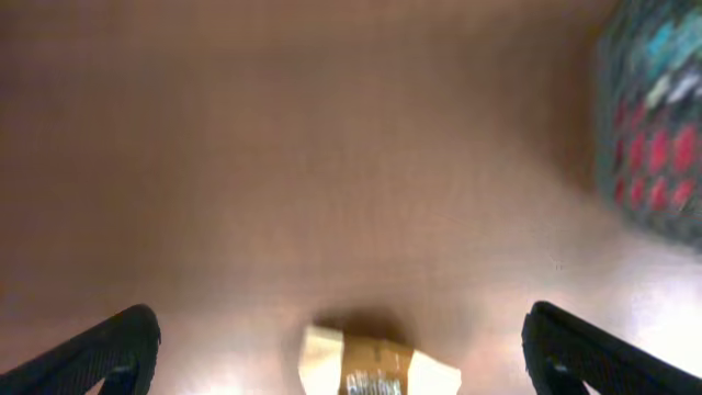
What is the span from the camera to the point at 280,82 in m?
0.360

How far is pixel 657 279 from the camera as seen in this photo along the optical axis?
361 mm

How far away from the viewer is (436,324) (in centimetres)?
37.2

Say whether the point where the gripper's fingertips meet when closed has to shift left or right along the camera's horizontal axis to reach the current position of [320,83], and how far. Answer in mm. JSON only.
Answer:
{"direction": "left", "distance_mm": 30}

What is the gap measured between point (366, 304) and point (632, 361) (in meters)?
0.323

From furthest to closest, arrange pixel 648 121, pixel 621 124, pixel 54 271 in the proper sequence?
pixel 54 271 → pixel 621 124 → pixel 648 121

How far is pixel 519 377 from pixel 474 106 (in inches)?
11.31

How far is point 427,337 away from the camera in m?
0.374

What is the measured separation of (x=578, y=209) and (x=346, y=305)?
258 millimetres

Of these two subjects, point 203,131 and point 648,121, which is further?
point 203,131

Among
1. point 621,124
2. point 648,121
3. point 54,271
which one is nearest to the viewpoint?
point 648,121

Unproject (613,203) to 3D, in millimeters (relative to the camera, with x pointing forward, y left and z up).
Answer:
(357, -265, -5)

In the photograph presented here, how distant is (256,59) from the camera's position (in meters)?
0.359

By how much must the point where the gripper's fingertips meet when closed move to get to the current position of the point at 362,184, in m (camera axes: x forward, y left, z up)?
(0.269, -0.012, 0.047)

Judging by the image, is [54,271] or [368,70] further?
[54,271]

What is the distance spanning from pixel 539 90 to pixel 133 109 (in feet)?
1.358

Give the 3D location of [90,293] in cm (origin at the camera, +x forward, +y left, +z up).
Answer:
(38.2, 28.4, -10.3)

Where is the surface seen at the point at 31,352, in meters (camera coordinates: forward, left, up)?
(0.390, 0.354, -0.170)

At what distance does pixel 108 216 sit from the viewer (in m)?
0.376

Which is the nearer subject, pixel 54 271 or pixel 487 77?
pixel 487 77

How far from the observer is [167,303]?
380 millimetres

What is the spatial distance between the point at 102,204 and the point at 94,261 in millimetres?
63

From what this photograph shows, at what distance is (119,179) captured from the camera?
1.223 ft

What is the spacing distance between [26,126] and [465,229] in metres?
0.472

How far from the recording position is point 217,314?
37.9 cm

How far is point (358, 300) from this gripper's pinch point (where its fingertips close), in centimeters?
28.8

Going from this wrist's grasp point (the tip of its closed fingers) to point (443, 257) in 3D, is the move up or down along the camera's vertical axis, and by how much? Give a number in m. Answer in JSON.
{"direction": "down", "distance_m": 0.027}
